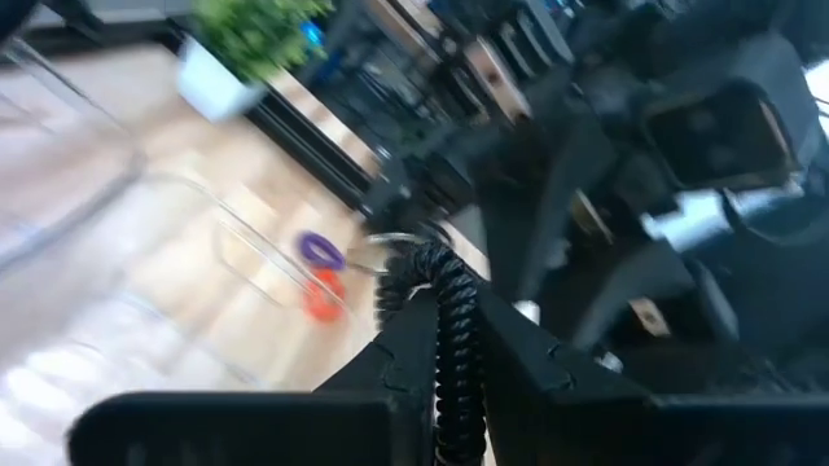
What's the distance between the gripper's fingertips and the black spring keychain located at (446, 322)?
Roughly 16 millimeters
